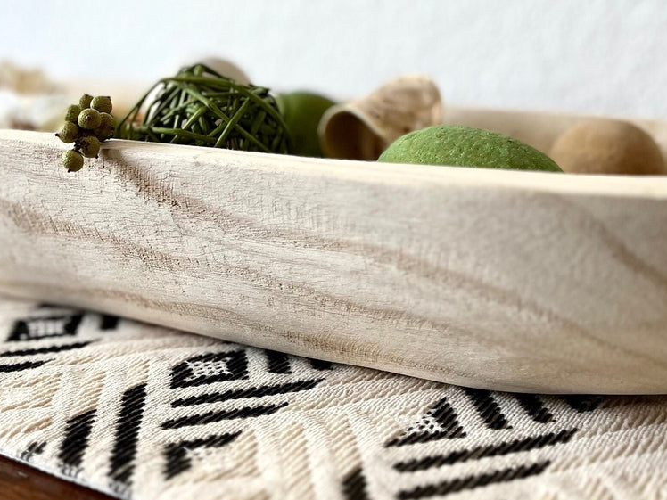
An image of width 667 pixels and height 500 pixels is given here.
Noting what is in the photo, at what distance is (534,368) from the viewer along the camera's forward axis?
299mm

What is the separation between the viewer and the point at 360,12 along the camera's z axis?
27.5 inches

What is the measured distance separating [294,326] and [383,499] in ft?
0.30

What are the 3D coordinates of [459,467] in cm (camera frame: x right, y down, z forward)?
(4, 7, 28)

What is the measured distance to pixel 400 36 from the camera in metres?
0.69

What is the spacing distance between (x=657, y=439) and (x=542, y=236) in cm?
9

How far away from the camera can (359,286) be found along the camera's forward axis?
0.30m

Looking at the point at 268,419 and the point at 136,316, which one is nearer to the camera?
the point at 268,419

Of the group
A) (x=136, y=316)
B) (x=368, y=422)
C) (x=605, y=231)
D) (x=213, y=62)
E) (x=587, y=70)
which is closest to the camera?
(x=605, y=231)

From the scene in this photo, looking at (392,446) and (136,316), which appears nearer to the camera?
(392,446)

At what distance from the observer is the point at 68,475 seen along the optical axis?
27cm

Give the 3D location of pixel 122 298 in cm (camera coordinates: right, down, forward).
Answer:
(-9, 2, 38)

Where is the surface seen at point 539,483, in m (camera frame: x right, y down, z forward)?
(0.06, 0.07, 0.27)

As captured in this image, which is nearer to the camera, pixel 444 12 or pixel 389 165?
pixel 389 165

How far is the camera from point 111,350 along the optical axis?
371 mm

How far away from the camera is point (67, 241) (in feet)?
1.20

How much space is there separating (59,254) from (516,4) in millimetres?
398

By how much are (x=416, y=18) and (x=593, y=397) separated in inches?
16.5

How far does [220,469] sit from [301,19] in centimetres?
52

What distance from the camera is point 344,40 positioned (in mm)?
715

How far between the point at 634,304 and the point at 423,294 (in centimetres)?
6

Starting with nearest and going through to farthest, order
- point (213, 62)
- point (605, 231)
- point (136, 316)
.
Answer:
1. point (605, 231)
2. point (136, 316)
3. point (213, 62)

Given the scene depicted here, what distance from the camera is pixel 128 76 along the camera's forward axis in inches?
33.5
